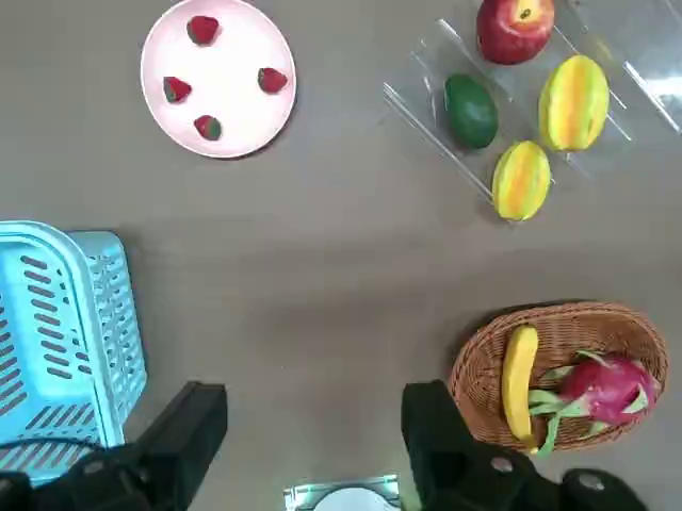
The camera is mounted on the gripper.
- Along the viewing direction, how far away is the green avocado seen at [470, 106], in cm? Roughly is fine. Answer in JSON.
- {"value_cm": 50}
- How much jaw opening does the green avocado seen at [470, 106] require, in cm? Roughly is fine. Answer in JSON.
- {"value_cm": 6}
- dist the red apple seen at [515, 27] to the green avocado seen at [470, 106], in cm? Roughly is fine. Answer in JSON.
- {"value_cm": 10}
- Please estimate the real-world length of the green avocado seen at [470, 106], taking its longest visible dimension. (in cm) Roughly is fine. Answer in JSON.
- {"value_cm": 9}
